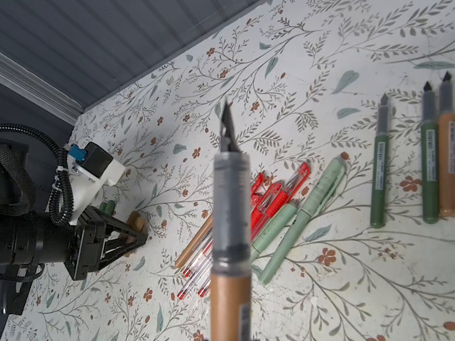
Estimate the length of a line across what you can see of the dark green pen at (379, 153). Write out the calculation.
Physical size ≈ 12.1 cm
Opposite edges: (377, 227), (382, 96)
Size in pixels = √((382 − 377)² + (227 − 96)²) = 131 px
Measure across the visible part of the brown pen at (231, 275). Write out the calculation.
Physical size ≈ 1.1 cm
Opposite edges: (211, 275), (251, 275)
Size in pixels = 251 − 211 = 40 px
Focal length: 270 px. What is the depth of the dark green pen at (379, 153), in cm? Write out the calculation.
Depth = focal length × physical size / size in pixels = 270 × 12.1 / 131 = 24.9 cm
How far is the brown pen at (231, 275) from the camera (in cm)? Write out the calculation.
Depth = focal length × physical size / size in pixels = 270 × 1.1 / 40 = 7.4 cm
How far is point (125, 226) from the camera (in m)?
0.377
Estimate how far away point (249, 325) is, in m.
0.075
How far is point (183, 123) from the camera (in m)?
0.457
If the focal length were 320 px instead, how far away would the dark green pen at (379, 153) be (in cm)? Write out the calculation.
Depth = focal length × physical size / size in pixels = 320 × 12.1 / 131 = 29.6 cm
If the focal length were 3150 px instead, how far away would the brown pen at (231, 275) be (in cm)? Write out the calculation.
Depth = focal length × physical size / size in pixels = 3150 × 1.1 / 40 = 86.6 cm
